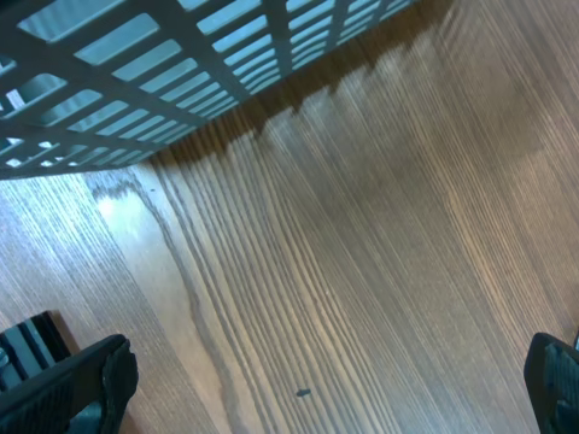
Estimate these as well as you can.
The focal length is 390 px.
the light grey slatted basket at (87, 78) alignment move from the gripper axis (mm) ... 85 left and 56 up
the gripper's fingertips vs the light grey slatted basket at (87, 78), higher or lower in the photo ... lower
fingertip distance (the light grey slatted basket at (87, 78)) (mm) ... 126
